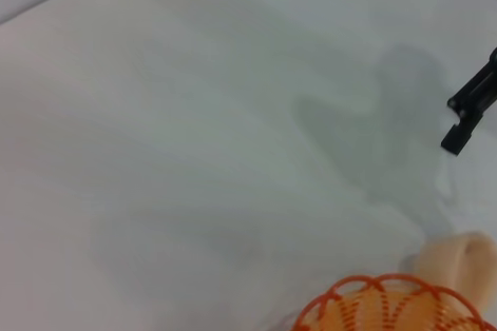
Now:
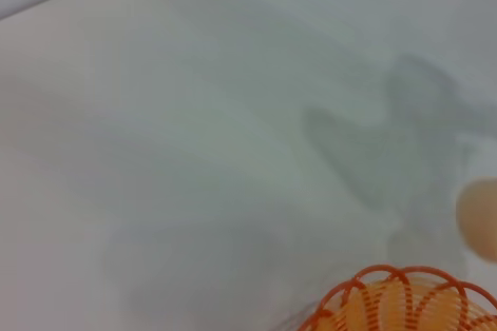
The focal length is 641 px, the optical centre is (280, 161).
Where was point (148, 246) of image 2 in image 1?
[127, 263]
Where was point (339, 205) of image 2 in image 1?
[316, 208]
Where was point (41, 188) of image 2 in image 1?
[17, 212]
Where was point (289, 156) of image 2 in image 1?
[265, 162]
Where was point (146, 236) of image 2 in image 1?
[125, 254]
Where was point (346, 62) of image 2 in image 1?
[319, 61]
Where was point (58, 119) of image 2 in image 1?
[31, 139]
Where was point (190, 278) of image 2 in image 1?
[171, 294]
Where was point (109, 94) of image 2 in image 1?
[81, 110]
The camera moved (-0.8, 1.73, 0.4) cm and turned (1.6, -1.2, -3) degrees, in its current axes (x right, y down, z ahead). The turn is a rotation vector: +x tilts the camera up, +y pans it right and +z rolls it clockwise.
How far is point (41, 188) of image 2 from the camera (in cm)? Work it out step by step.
In image 1: (17, 212)
Lens distortion: small
Corrected for the turn = (17, 212) rotated by (-1.6, 1.2, 3) degrees = (29, 216)
Parallax in y = 216 − 188 = 28 px
Pixels from centre = 216 − 161 = 55 px
Depth = (focal length × move down − pixels from centre × move ahead) / parallax = (641 × 1.73 − 55 × 0.4) / 28 = (1108.93 − 22) / 28 = 1086.93 / 28 = 38.8 cm
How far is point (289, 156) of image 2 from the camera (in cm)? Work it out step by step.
In image 1: (265, 162)
Lens distortion: small
Corrected for the turn = (265, 162) rotated by (-1.6, 1.2, 3) degrees = (278, 179)
Parallax in y = 179 − 156 = 23 px
Pixels from centre = 179 − 161 = 18 px
Depth = (focal length × move down − pixels from centre × move ahead) / parallax = (641 × 1.73 − 18 × 0.4) / 23 = (1108.93 − 7.2) / 23 = 1101.73 / 23 = 47.9 cm
